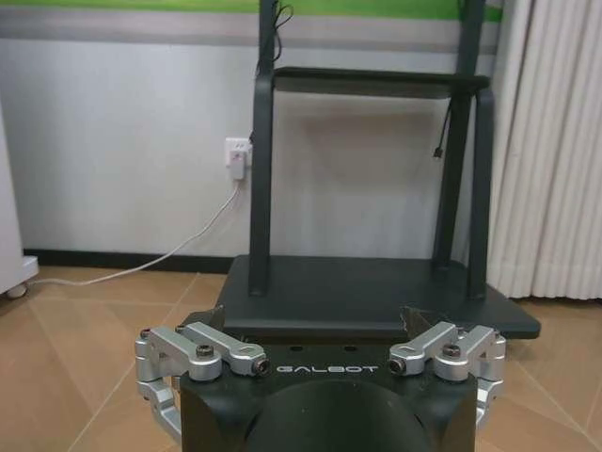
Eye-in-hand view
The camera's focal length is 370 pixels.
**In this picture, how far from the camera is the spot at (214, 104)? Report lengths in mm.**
approx. 1069 mm

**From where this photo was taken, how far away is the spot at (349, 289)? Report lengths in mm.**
approx. 911 mm

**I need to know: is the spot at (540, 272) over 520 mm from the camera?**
yes

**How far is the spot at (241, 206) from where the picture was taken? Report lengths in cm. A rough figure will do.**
approx. 114 cm

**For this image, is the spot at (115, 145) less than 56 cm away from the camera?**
no

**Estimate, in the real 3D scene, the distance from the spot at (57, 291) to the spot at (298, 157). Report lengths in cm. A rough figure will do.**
approx. 78 cm

